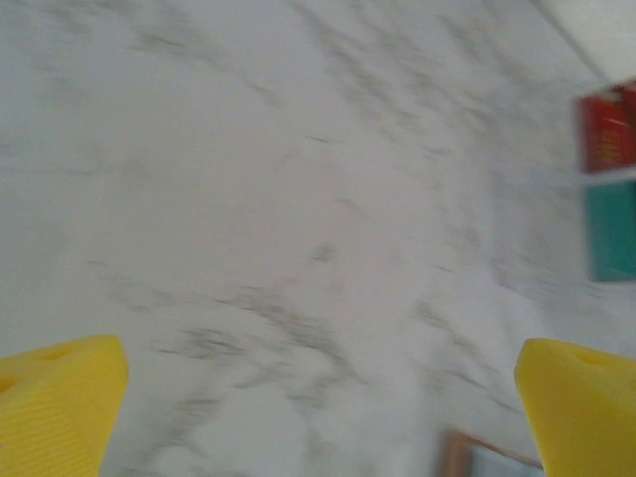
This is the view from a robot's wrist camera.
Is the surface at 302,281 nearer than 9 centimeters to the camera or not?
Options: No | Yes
No
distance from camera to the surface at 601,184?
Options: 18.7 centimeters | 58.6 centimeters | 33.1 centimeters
33.1 centimeters
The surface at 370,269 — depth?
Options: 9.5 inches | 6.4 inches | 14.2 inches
9.5 inches
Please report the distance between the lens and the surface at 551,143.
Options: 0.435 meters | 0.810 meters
0.435 meters
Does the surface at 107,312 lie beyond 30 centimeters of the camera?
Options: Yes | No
No
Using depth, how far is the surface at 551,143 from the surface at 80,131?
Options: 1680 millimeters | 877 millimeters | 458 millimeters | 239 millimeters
458 millimeters
